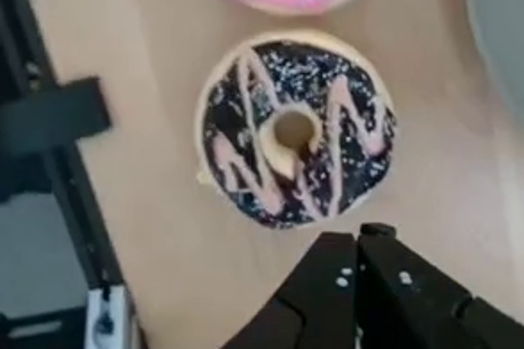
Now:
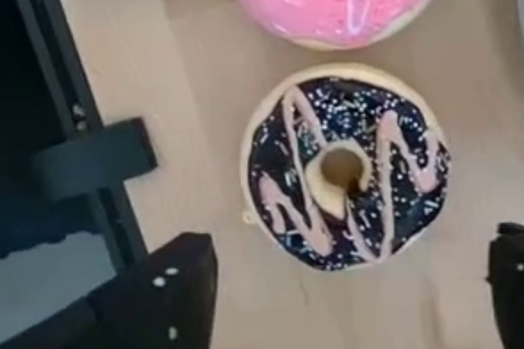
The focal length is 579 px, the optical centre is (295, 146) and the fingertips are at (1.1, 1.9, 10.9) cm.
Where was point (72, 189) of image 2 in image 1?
[25, 147]
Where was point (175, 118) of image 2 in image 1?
[131, 80]
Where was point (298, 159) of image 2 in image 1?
[251, 120]
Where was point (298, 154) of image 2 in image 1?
[252, 114]
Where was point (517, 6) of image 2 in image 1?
out of view
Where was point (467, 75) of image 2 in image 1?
[416, 45]
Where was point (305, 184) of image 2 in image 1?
[258, 144]
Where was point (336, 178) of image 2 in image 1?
[287, 140]
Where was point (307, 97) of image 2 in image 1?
[262, 59]
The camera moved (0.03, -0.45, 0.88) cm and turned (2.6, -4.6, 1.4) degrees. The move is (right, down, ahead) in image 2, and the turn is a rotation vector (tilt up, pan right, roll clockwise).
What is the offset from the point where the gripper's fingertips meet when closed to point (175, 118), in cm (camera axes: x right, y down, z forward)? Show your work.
Match in image 1: (131, 80)
Lens distortion: small
With the camera's turn undone = (131, 80) rotated by (-2.6, 4.6, -1.4) degrees = (180, 111)
Parallax in y = 111 - 118 = -7 px, too small to triangulate
Depth by eye: about 25.6 cm
Right of the camera = (x - centre x) * depth / focal length = (175 - 295) * 25.6 / 579 = -5.3 cm
Down from the camera = (y - centre y) * depth / focal length = (118 - 146) * 25.6 / 579 = -1.2 cm
From the fingertips = (right, down, depth) - fingertips = (-5.3, -1.2, 25.6) - (1.1, 1.9, 10.9) = (-6.4, -3.1, 14.7) cm
Would the fingertips close on that exact spot? no
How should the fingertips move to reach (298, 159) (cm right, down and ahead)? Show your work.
Match in image 1: (251, 120)
Lens distortion: small
With the camera's turn undone = (251, 120) rotated by (-2.6, 4.6, -1.4) degrees = (297, 147)
Parallax in y = 147 - 159 = -12 px
Pixels from centre = 147 - 146 = 1 px
Depth = (focal length * move down - pixels from centre * move ahead) / parallax = (579 * (-0.45) - 1 * 0.88) / (-12) = (-260.55 - 0.88) / (-12) = -261.43 / (-12) = 21.8 cm
Right of the camera = (x - centre x) * depth / focal length = (298 - 295) * 21.8 / 579 = 0.1 cm
Down from the camera = (y - centre y) * depth / focal length = (159 - 146) * 21.8 / 579 = 0.5 cm
From the fingertips = (right, down, depth) - fingertips = (0.1, 0.5, 21.8) - (1.1, 1.9, 10.9) = (-1.0, -1.4, 10.9) cm
Would the fingertips close on that exact spot? no
